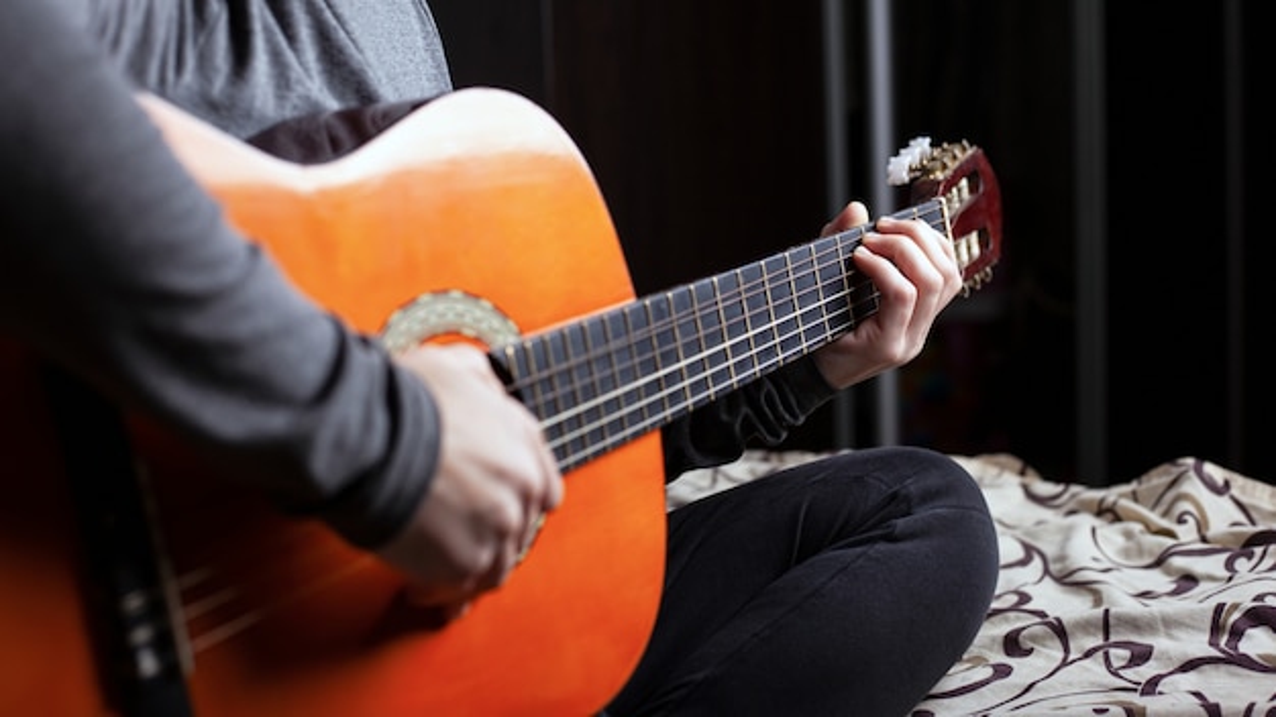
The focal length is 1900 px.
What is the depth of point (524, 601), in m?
1.07
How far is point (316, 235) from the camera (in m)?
0.99
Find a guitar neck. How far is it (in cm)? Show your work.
Location: (687, 343)
Endpoints: (528, 408), (948, 233)
Span in pixels = √((948 - 528)² + (408 - 233)²) = 455 px
True span ≈ 27.3 cm
Distance = focal length × true span / span in pixels = 1900 × 27.3 / 455 = 114.0 cm
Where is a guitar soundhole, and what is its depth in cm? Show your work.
Location: (447, 320)
Endpoints: (386, 322), (510, 320)
Span in pixels = √((510 - 386)² + (322 - 320)²) = 124 px
True span ≈ 6.8 cm
Distance = focal length × true span / span in pixels = 1900 × 6.8 / 124 = 104.2 cm
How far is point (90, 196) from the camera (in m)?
0.86
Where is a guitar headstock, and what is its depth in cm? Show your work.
Location: (959, 198)
Endpoints: (920, 137), (991, 276)
Span in pixels = √((991 - 920)² + (276 - 137)²) = 156 px
True span ≈ 12.1 cm
Distance = focal length × true span / span in pixels = 1900 × 12.1 / 156 = 147.4 cm
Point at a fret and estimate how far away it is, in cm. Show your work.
Location: (588, 383)
Endpoints: (577, 324), (596, 445)
Span in pixels = √((596 - 577)² + (445 - 324)²) = 122 px
True span ≈ 6.9 cm
Distance = focal length × true span / span in pixels = 1900 × 6.9 / 122 = 107.5 cm
